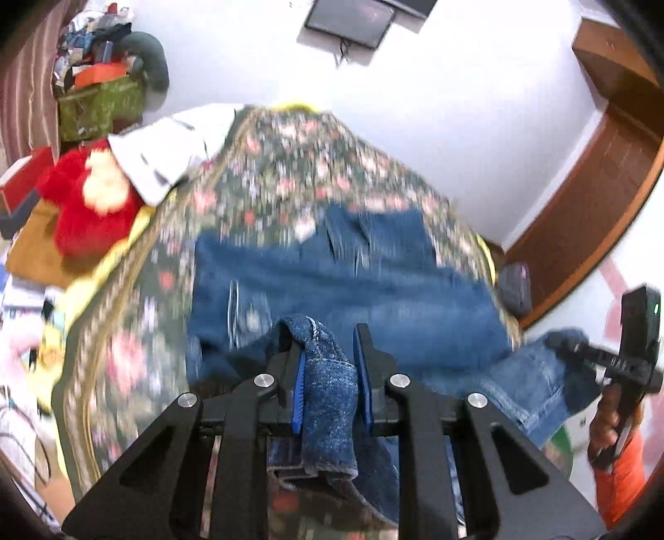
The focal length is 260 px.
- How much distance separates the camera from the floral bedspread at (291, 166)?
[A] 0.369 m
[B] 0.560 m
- B
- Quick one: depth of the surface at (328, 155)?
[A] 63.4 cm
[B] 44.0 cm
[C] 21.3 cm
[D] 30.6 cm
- A
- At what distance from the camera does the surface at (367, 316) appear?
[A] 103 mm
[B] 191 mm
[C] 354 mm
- C
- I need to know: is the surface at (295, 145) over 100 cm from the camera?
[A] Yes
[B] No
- B
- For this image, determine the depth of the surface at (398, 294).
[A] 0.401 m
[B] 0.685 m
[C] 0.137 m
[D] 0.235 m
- A
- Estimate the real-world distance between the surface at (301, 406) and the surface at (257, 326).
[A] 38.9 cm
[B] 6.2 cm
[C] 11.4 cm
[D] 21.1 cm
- D
